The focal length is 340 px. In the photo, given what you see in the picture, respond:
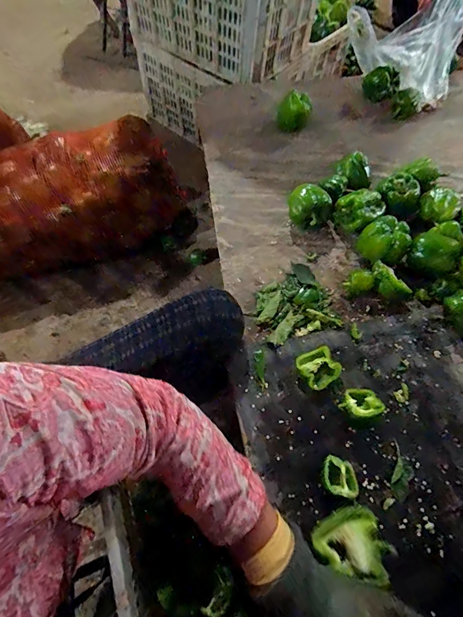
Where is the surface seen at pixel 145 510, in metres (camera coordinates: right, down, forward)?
(-0.147, 0.343, 0.578)

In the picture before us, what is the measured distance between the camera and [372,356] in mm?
528

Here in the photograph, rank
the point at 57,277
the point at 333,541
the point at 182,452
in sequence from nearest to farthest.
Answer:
the point at 182,452 < the point at 333,541 < the point at 57,277

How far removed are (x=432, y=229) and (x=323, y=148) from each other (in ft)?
1.032

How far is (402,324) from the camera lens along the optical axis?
0.555 meters

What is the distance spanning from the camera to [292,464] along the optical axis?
0.452 meters

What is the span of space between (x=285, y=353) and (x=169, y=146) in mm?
1163

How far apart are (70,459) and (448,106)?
43.52 inches

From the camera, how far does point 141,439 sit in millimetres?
268

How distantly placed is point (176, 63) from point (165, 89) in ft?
0.441

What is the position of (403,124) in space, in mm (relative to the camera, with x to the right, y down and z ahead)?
(433, -464, 856)

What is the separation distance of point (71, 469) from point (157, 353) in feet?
0.786

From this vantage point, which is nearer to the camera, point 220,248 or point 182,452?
point 182,452

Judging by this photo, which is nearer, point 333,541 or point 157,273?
point 333,541

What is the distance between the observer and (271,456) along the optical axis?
45.6cm

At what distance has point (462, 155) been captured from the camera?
78.8 centimetres

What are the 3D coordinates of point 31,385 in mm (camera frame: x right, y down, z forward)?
(-121, 46, 206)

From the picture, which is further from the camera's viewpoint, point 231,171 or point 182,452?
point 231,171

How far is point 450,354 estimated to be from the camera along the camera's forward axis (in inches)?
20.97

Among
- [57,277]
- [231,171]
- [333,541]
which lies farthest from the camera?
[57,277]

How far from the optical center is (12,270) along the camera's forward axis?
0.882 m

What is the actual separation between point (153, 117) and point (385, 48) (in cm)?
84.6

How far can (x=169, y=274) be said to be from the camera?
39.98 inches
